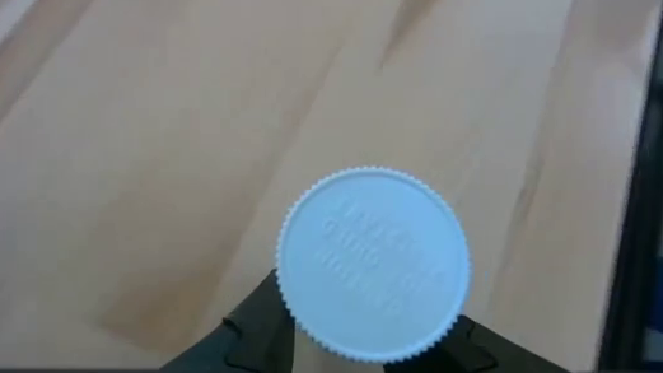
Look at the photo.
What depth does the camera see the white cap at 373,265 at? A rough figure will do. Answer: Around 2 inches.
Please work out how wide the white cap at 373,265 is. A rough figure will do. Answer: My estimate is 1 inch.
